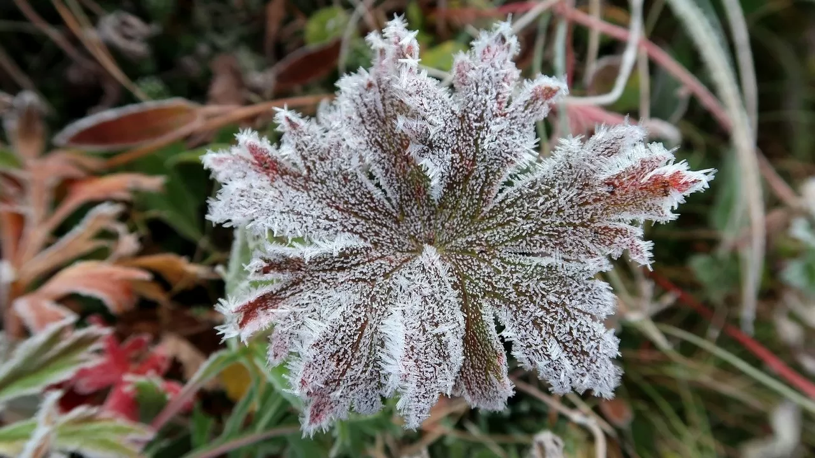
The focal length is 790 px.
The surface at <58, 366> appears at a camera distance of 122mm.
Measured from the camera, the farther of the curled dry leaf located at <128, 125> and the surface at <428, 189> is the curled dry leaf located at <128, 125>.
The z-distance from the camera to the surface at <17, 120> is 142mm.
Along the camera's viewing axis, the surface at <793, 129> is 186mm out.
